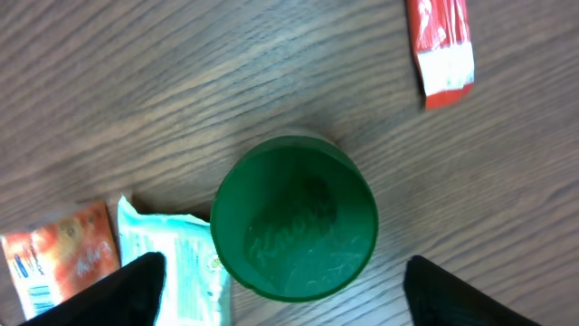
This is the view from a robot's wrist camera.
(1) How much space is there between your fingertips and the round green cup in cm? Return JSON.
Solution: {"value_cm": 2.1}
(2) Is the gap between the fingertips and the orange packet at [61, 256] smaller than 30cm? Return JSON.
Solution: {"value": true}
